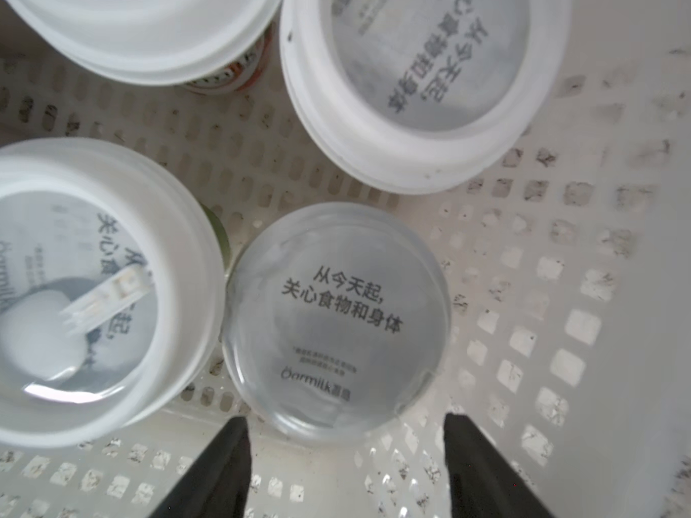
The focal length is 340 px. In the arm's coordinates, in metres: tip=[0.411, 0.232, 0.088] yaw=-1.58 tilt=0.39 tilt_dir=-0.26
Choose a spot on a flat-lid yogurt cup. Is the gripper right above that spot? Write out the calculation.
Flat-lid yogurt cup: pixel (337, 323)
Spot straight below the gripper: (338, 416)
Offset right in the picture: about 0.001 m
Offset up in the picture: about 0.027 m
Picture right, in the arm's axes = (cos(yaw), sin(yaw)) = (cos(-1.58), sin(-1.58)) = (-0.009, -1.000)
Picture up, in the arm's axes = (-sin(yaw), cos(yaw)) = (1.000, -0.009)
Move = offset right * picture right + offset up * picture up = 0.001 * (-0.009, -1.000) + 0.027 * (1.000, -0.009) = (0.027, -0.001) m
Target = tip + move = (0.411, 0.232) + (0.027, -0.001) = (0.438, 0.231) m
Distance to move = sqrt(0.027^2 + (-0.001)^2) = 0.027 m
Lined up (within 0.02 m)? 0.027 >= 0.02, so no
